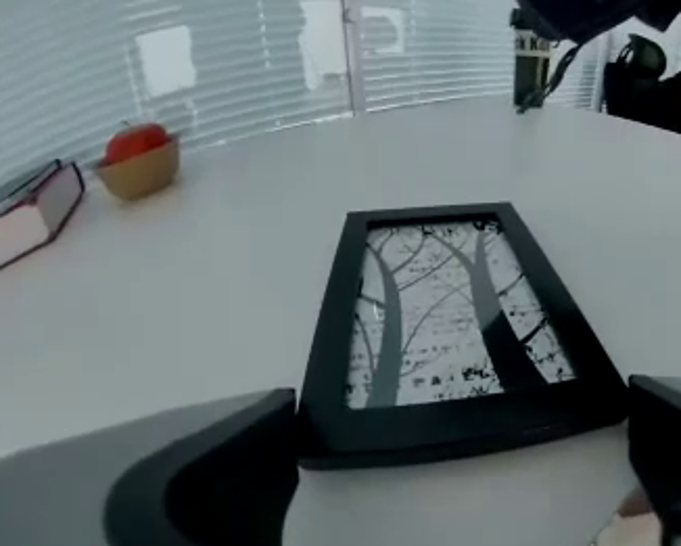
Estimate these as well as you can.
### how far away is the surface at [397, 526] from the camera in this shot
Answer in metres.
Approximately 0.085 m

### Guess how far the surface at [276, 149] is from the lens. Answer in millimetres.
Approximately 455 mm

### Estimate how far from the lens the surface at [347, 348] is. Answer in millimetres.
Approximately 131 mm

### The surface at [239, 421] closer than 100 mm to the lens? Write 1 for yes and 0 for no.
1

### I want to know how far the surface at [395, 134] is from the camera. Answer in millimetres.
Approximately 427 mm

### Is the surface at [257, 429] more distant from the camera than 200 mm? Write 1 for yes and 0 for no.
0

